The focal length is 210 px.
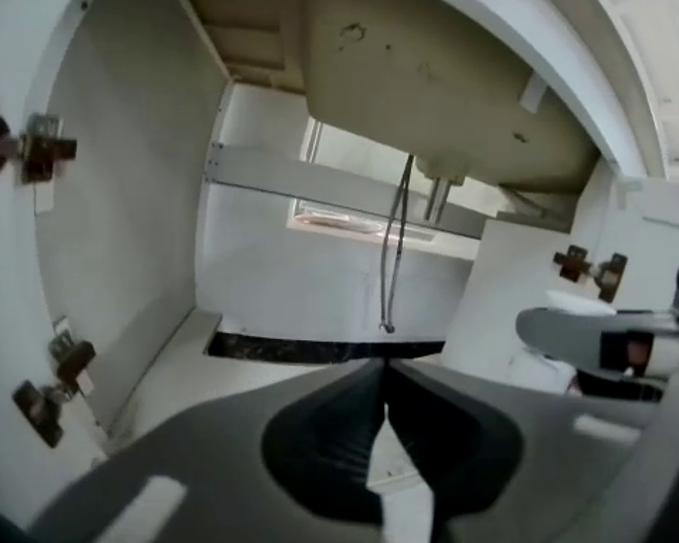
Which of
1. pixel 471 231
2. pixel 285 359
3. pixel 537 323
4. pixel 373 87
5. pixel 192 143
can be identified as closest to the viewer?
pixel 537 323

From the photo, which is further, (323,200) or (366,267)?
(366,267)

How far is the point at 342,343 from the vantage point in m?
0.674

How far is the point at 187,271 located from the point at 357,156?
57.7 cm

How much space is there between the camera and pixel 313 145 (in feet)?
2.002

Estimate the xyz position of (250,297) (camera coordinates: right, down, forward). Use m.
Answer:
(-0.245, 0.071, 0.580)

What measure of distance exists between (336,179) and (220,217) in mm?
296

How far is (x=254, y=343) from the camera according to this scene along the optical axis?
633 mm

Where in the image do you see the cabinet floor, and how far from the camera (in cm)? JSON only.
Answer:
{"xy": [192, 374], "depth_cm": 32.1}

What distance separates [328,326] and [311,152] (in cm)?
54.3

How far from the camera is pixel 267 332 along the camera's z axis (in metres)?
0.627

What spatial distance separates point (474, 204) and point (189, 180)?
2.483 ft

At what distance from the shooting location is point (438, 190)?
32.9 centimetres

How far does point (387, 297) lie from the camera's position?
615 millimetres

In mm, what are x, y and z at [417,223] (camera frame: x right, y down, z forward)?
(202, -126, 522)

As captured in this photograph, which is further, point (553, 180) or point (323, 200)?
point (323, 200)

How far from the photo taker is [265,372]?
0.369 m

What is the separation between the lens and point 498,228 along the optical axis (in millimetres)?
332
